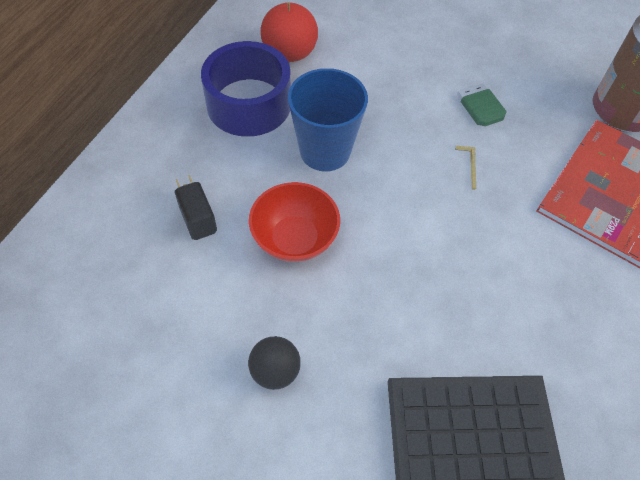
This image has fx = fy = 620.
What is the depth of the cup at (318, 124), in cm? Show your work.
True size: about 9.8 cm
Edge pixels: (306, 163), (337, 69)
Size in pixels = sqrt((337 - 306)^2 + (163 - 69)^2) = 99 px
Distance = focal length * true size / size in pixels = 620 * 9.8 / 99 = 61.4 cm
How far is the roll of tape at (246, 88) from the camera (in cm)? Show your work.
True size: about 10.4 cm
Edge pixels: (246, 41), (246, 136)
Size in pixels = 136 - 41 = 95 px
Distance = focal length * true size / size in pixels = 620 * 10.4 / 95 = 67.9 cm
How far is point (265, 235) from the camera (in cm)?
59.3
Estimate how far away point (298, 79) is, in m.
0.602
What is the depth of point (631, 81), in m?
0.633
